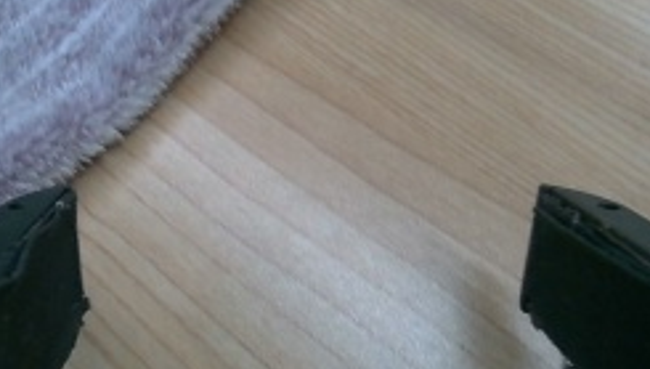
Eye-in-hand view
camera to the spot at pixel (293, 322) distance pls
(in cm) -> 11.9 cm, roughly.
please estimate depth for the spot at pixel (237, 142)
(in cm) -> The spot at pixel (237, 142) sits about 13.7 cm away.
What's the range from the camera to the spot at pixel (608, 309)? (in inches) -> Maybe 3.1 in.
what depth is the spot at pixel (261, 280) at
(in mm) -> Close to 123 mm.
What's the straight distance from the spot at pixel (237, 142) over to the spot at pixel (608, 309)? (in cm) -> approx 8.6 cm
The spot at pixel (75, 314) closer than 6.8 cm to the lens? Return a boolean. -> false
